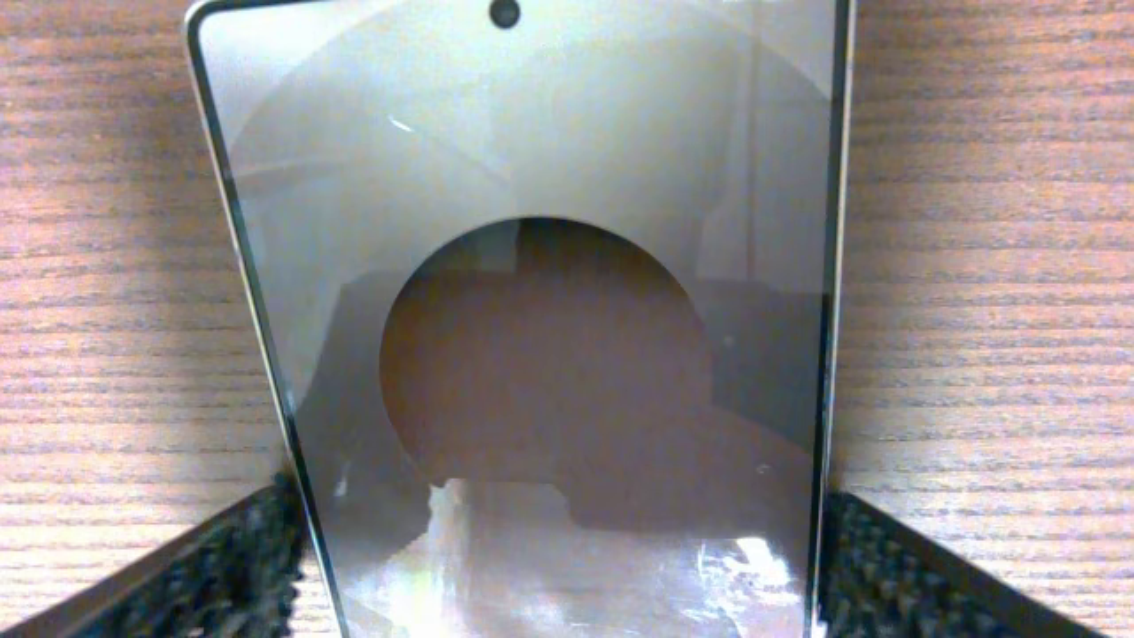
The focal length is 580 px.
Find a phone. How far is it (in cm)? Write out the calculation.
Location: (528, 176)
Endpoints: (256, 319), (835, 319)
Size in pixels = 835 - 256 = 579 px
Actual size ≈ 7.7 cm
Depth = focal length × actual size / size in pixels = 580 × 7.7 / 579 = 7.7 cm
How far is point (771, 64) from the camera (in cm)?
6.5
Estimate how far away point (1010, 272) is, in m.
0.083
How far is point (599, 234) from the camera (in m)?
0.073
